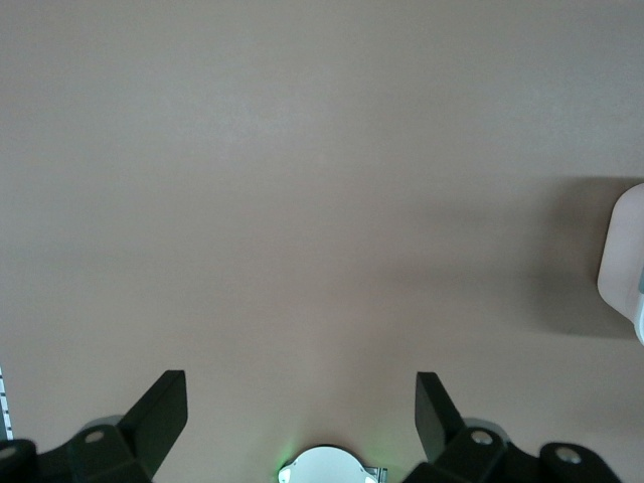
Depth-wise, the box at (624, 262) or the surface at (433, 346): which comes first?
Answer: box at (624, 262)
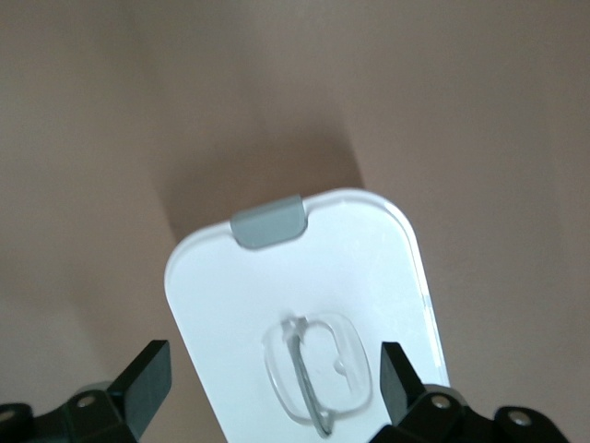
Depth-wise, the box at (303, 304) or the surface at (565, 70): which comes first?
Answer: box at (303, 304)
